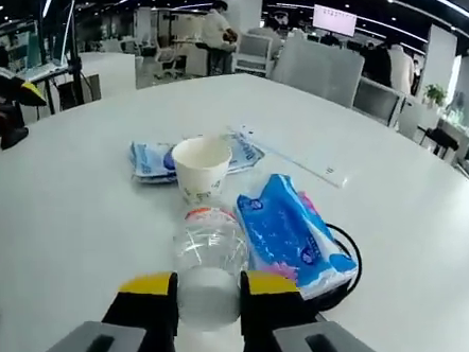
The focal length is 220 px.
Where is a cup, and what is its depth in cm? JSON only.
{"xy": [203, 157], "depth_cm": 30.2}
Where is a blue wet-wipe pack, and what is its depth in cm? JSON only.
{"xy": [293, 245], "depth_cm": 20.0}
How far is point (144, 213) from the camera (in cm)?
30.7
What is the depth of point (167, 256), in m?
0.252
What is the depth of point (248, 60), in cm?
262.2
